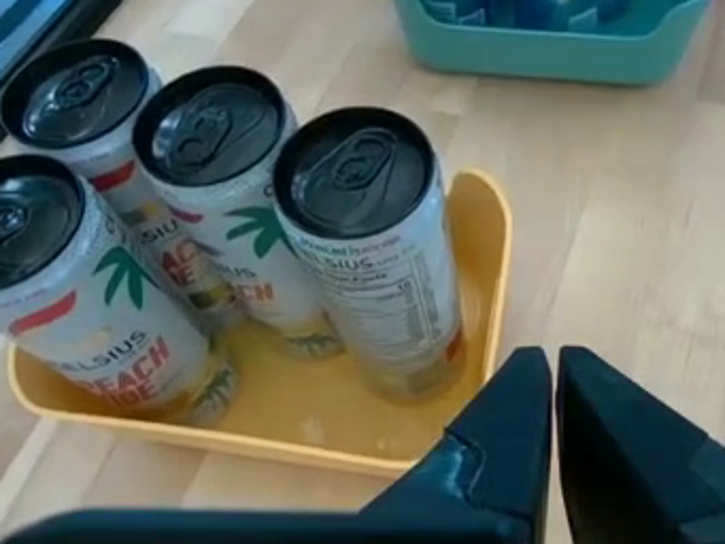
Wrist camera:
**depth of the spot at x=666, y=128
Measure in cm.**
Depth: 40.9 cm.

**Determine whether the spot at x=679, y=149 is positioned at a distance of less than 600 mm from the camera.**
Yes

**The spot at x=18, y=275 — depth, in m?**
0.247 m from the camera.

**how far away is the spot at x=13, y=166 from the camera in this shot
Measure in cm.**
That's 27.0 cm.

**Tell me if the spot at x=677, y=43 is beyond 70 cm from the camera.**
No

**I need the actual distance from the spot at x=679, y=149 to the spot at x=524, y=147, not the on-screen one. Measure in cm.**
About 9.6 cm apart.

